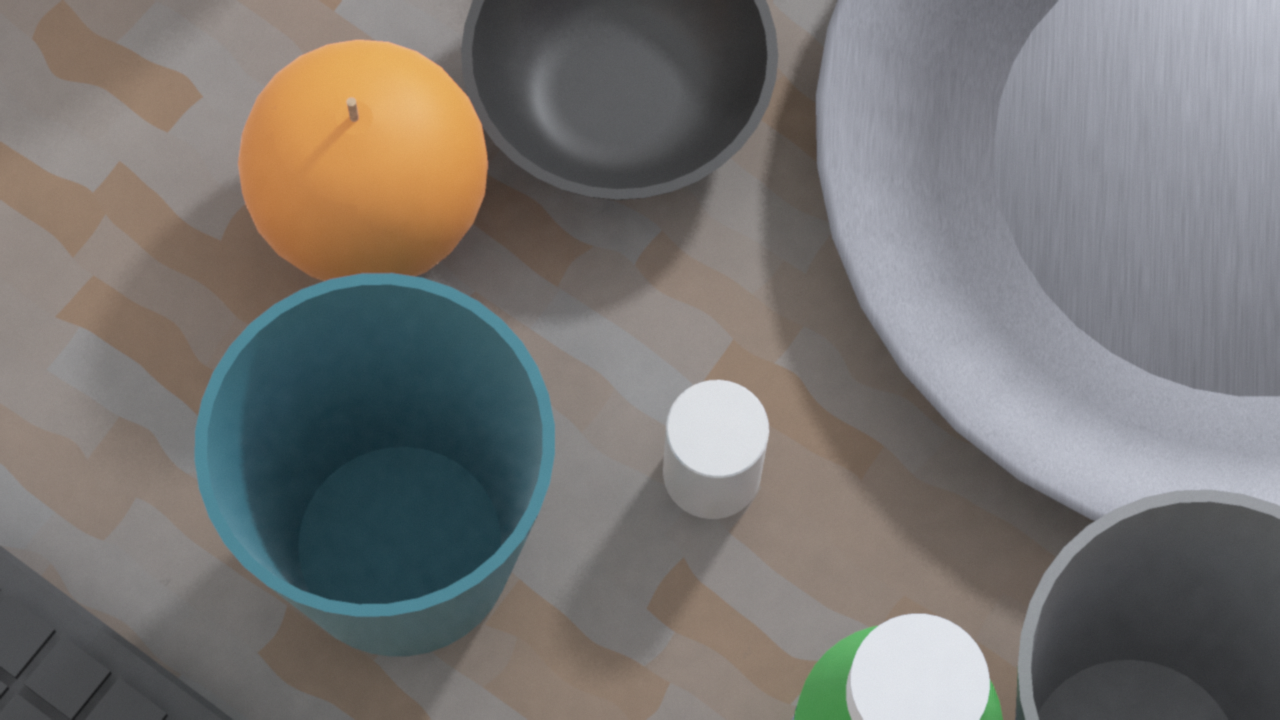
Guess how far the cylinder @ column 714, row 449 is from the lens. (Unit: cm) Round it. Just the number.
75
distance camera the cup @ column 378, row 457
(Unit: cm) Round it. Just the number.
79
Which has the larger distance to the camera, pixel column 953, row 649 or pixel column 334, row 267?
pixel column 334, row 267
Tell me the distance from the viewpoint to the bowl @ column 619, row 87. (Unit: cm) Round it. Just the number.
83
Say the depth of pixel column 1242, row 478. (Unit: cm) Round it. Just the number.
78
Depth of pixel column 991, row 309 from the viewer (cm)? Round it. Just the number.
80
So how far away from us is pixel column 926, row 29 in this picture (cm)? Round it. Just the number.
82
